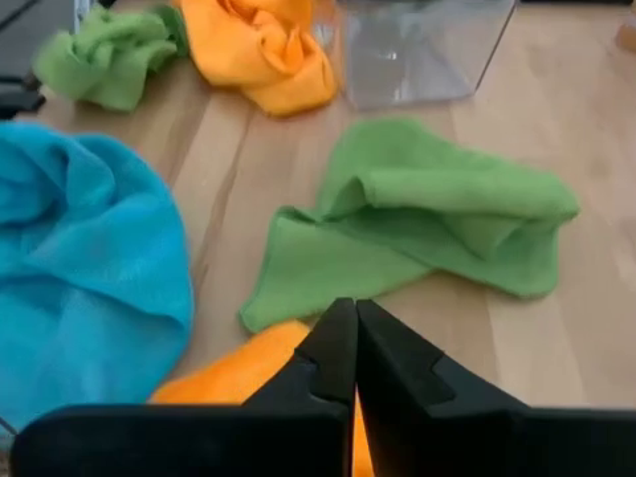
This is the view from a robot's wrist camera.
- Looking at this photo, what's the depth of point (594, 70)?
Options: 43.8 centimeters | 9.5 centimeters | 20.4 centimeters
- 43.8 centimeters
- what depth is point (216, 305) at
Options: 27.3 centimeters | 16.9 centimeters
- 27.3 centimeters
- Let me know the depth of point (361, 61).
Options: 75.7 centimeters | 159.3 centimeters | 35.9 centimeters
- 35.9 centimeters
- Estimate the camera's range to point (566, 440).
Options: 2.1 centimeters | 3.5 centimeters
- 3.5 centimeters
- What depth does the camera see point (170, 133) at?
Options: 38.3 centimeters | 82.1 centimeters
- 38.3 centimeters
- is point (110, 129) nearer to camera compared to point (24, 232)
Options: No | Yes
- No
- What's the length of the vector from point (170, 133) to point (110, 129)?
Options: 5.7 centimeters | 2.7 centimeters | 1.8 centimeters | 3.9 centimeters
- 5.7 centimeters
